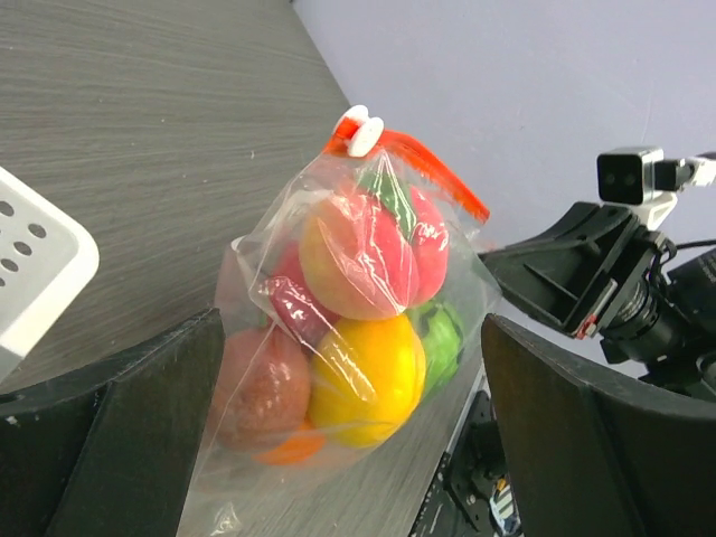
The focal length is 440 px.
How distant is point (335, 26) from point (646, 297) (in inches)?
27.51

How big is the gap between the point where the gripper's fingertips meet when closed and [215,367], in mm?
47

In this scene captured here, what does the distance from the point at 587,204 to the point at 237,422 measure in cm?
29.8

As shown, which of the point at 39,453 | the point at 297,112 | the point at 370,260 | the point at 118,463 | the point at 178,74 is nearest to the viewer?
the point at 39,453

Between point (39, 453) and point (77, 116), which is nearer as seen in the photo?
point (39, 453)

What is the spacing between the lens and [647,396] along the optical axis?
3.09 inches

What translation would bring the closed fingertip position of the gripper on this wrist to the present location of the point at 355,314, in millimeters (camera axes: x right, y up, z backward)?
(1, -5, -69)

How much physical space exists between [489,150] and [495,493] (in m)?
0.522

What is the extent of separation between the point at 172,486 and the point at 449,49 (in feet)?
2.513

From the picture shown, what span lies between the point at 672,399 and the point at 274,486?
0.295 m

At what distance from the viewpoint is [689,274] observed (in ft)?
1.099

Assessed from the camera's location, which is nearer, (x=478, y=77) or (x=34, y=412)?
(x=34, y=412)

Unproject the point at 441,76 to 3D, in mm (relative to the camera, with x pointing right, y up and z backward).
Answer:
(140, 327, -736)

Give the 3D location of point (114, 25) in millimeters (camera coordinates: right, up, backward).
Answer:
(-223, 225, -398)

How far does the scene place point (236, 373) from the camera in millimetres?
220

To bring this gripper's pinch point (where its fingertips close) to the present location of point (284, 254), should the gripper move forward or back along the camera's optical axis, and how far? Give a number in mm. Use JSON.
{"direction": "forward", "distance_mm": 66}

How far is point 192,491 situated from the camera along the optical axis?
26.8 cm

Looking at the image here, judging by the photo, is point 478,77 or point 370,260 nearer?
point 370,260

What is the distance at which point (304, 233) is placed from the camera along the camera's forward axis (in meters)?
0.210

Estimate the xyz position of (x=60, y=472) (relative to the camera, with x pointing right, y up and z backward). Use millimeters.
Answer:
(-46, -32, -68)

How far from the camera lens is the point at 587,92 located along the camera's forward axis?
65.8 cm

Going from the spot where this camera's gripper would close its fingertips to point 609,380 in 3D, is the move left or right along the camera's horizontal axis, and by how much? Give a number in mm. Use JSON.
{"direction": "right", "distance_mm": 53}

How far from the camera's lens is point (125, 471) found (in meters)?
0.087

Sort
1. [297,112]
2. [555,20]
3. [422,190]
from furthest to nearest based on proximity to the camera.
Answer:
[555,20] > [297,112] > [422,190]

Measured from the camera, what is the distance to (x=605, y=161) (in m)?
0.350

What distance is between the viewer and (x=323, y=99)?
68.4 centimetres

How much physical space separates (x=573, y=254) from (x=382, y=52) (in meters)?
0.595
